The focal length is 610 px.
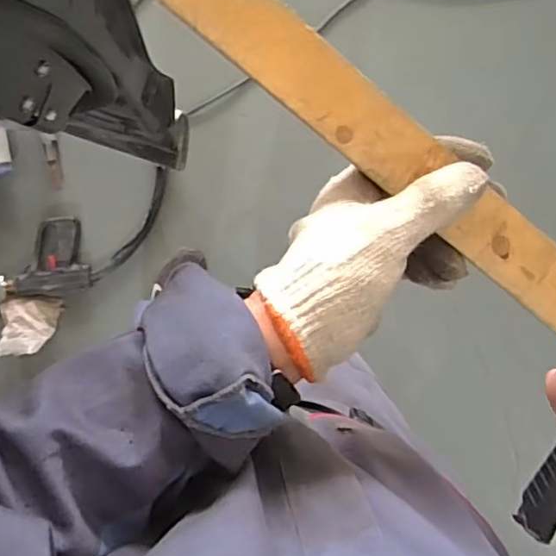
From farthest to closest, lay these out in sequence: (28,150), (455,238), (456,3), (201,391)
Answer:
1. (456,3)
2. (28,150)
3. (455,238)
4. (201,391)

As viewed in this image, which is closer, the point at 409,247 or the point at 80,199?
the point at 409,247

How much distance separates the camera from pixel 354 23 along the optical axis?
162.2 cm

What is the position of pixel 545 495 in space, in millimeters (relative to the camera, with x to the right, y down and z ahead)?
(177, 142, 406)

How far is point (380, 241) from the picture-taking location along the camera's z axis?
30.4 cm

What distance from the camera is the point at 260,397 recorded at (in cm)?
29.8

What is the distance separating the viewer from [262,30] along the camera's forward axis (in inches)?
11.79

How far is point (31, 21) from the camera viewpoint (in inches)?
16.28

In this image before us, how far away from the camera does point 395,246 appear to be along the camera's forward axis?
305 mm

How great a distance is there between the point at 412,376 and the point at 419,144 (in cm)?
142.6

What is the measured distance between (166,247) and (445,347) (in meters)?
0.764

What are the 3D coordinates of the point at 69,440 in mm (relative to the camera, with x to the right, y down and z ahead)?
(-96, 74, 294)

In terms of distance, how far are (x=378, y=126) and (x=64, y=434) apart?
218 millimetres

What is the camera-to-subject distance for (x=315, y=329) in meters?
0.314

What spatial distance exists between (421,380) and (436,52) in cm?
94.7

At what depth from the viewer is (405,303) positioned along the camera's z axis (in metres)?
1.657

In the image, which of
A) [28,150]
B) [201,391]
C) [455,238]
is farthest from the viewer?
[28,150]

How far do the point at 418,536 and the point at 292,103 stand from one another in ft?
0.758

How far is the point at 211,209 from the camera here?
5.262 ft

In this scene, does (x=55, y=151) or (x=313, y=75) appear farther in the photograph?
(x=55, y=151)

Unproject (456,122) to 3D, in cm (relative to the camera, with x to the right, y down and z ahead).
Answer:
(56.1, -48.8, 184.6)

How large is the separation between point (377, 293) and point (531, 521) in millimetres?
214

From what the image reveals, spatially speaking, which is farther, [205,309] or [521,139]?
[521,139]
